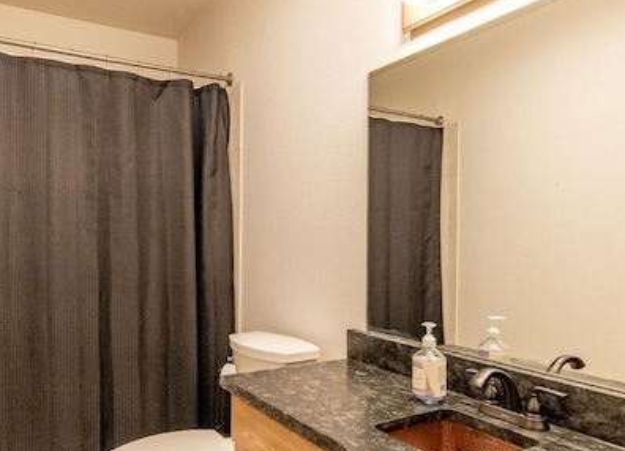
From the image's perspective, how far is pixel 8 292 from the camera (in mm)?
1945

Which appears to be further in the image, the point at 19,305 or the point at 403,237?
the point at 19,305

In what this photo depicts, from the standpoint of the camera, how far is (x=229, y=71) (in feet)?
8.16

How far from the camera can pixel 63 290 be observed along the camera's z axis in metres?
2.04

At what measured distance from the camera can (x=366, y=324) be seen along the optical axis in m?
1.64

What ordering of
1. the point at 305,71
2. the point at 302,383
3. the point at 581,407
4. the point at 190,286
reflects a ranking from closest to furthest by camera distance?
1. the point at 581,407
2. the point at 302,383
3. the point at 305,71
4. the point at 190,286

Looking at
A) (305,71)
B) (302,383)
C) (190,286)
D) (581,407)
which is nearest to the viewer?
(581,407)

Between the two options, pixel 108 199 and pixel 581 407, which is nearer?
pixel 581 407

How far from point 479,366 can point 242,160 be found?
1.51 metres

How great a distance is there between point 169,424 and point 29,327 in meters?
0.76

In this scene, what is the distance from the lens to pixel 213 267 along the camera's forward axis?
93.7 inches

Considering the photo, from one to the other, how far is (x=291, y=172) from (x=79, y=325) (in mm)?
1103

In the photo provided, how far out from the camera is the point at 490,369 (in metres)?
1.16

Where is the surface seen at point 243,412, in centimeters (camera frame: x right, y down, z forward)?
(-18, 49, 127)

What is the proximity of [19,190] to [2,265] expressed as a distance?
0.31 metres

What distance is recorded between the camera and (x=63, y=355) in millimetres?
2017

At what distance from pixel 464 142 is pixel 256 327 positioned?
1.30 metres

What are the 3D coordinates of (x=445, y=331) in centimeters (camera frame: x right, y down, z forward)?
(36, 29, 139)

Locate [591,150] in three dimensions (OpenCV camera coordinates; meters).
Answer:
(0.58, -0.15, 1.11)

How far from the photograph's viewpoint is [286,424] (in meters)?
1.07

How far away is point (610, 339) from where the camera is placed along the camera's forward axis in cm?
106

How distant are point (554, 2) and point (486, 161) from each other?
368 millimetres
